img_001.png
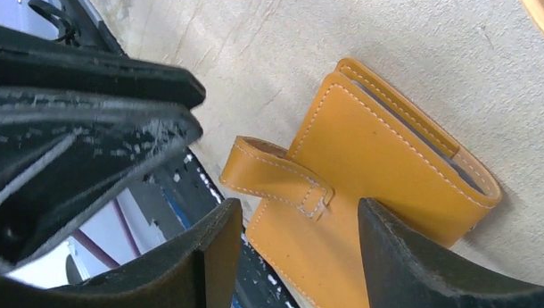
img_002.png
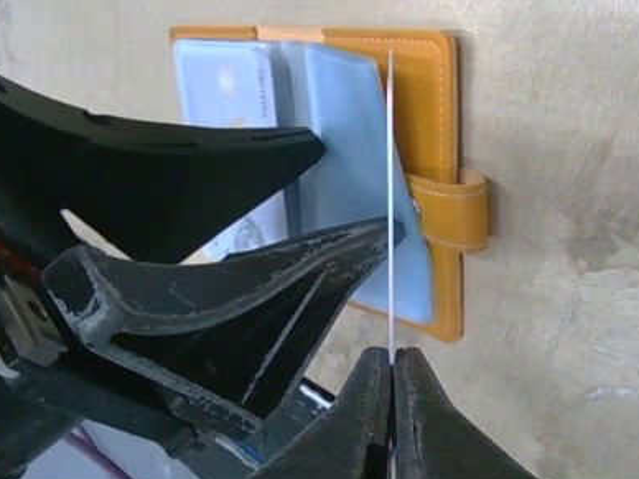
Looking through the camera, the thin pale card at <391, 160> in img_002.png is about 22.2 centimeters away.
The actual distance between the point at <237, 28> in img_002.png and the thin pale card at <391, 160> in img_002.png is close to 10.4 centimeters.
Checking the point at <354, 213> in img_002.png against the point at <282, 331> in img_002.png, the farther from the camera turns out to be the point at <354, 213> in img_002.png.
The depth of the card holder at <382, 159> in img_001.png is 13.4 centimeters.
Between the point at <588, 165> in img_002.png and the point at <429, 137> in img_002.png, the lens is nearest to the point at <588, 165> in img_002.png.
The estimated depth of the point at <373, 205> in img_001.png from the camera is 12.9 centimeters.
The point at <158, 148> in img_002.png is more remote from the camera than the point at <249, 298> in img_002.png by 2.9 centimeters.
